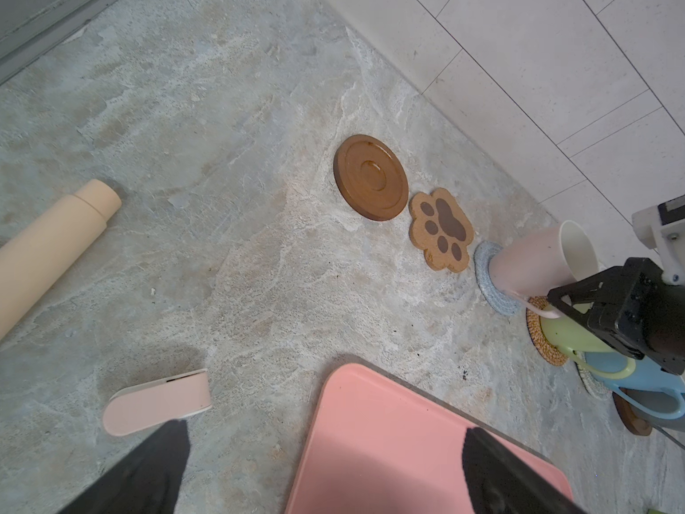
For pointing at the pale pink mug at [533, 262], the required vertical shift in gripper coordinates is down.
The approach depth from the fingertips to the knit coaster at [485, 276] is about 31.6 cm.
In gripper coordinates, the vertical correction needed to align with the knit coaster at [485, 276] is 13.0 cm down.
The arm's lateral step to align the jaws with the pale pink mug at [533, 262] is 26.5 cm to the right.
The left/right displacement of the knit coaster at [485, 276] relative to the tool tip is 22.8 cm to the right.
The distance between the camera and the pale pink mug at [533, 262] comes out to 38.9 cm.
